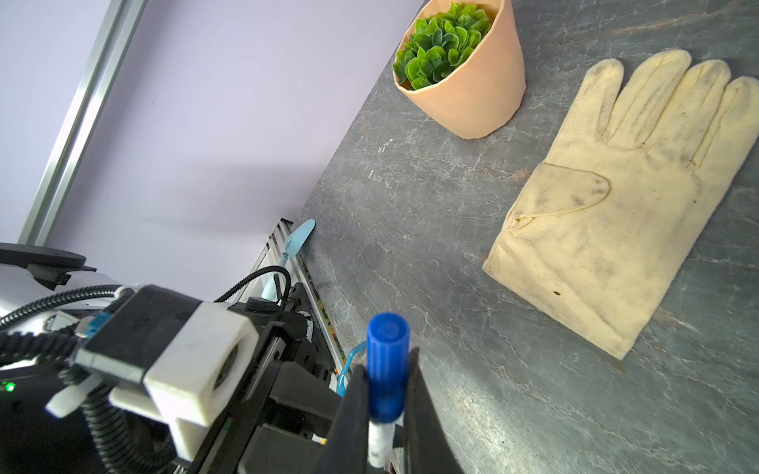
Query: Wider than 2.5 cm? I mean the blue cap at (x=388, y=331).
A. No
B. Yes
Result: A.
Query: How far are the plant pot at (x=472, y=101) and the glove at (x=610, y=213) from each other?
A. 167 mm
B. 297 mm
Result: A.
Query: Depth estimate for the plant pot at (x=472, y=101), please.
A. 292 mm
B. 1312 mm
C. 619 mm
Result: A.
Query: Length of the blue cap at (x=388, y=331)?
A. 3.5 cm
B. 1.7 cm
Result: A.
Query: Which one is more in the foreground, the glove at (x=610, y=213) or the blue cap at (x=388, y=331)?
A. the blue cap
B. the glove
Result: A.
